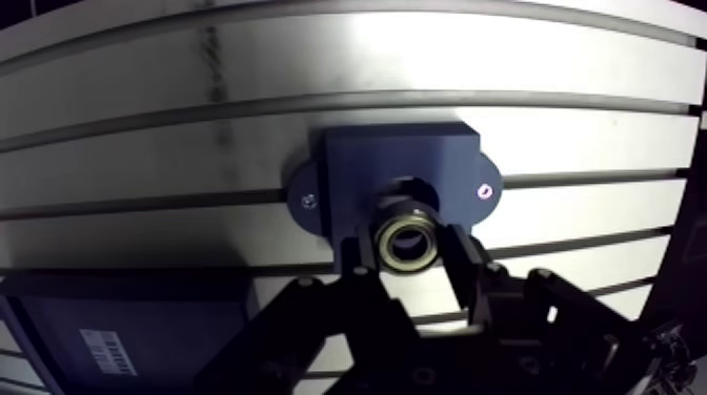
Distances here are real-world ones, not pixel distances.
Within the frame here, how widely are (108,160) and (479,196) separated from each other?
0.212 metres

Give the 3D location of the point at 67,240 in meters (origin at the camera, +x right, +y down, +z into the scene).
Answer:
(-0.183, 0.026, 0.229)

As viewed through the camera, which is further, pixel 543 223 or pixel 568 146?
pixel 543 223

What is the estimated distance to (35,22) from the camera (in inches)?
6.57

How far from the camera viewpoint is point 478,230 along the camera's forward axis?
0.235m

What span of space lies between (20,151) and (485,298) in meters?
0.271

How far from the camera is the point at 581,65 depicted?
19.2 centimetres

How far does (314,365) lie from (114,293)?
15.0cm

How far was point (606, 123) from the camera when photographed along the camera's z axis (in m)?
0.207

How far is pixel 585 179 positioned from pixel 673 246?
0.468ft

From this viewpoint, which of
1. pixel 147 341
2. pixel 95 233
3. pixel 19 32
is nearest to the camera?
pixel 19 32

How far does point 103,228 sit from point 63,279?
0.056 meters

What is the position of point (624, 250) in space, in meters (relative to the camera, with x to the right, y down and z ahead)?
(0.219, 0.037, 0.251)

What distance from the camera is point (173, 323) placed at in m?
0.251

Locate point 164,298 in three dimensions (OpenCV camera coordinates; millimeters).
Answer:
(-102, 57, 216)

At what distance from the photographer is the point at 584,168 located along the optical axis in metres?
0.219

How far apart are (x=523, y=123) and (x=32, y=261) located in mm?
345

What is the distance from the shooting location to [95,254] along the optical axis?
0.234 m

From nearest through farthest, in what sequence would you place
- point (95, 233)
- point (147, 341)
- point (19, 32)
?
point (19, 32), point (95, 233), point (147, 341)

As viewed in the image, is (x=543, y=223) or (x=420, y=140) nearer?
(x=420, y=140)

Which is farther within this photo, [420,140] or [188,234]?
[188,234]

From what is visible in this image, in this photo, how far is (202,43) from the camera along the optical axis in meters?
0.183

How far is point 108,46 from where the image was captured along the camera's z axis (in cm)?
17.9
